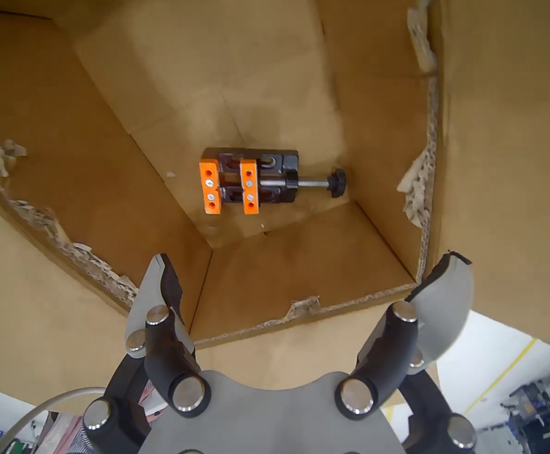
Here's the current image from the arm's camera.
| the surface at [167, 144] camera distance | 257 millimetres. |
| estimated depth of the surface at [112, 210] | 190 millimetres. |
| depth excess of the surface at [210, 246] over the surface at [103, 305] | 164 millimetres. |
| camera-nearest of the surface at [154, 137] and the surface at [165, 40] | The surface at [165, 40]. |
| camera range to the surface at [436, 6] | 79 millimetres. |
